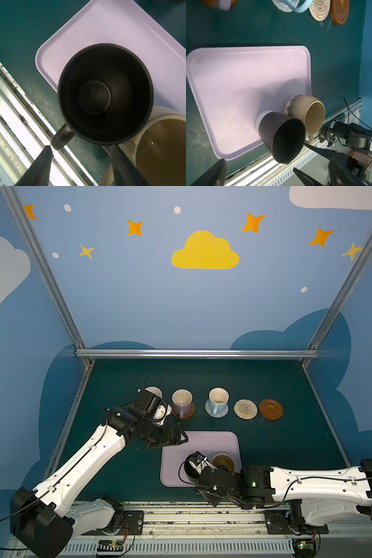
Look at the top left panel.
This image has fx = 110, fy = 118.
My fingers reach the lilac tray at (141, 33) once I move 128 millimeters to the right, 84 millimeters up and 178 millimeters forward.
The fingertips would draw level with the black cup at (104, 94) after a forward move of 105 millimeters.
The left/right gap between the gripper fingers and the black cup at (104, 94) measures 48 millimeters to the right.
